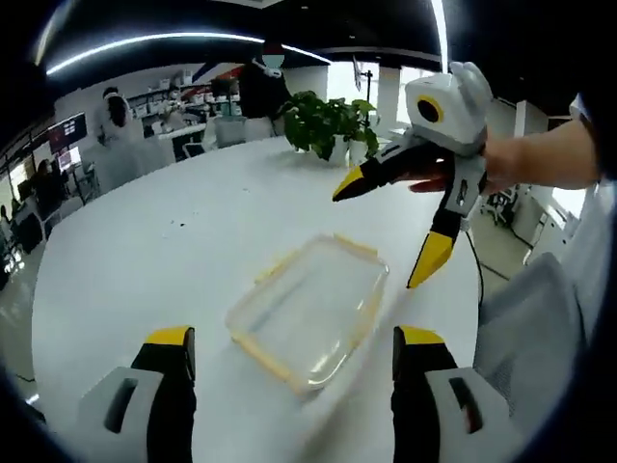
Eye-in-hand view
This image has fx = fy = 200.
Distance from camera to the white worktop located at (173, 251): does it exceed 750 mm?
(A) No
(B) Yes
A
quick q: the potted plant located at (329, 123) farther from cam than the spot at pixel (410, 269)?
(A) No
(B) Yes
B
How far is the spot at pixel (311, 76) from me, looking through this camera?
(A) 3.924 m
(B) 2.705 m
A
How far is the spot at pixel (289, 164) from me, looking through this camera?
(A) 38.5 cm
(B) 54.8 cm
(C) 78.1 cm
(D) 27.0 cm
C
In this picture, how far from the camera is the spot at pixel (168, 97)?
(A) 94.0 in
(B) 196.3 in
A
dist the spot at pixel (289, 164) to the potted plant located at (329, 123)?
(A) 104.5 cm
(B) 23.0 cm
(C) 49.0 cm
B
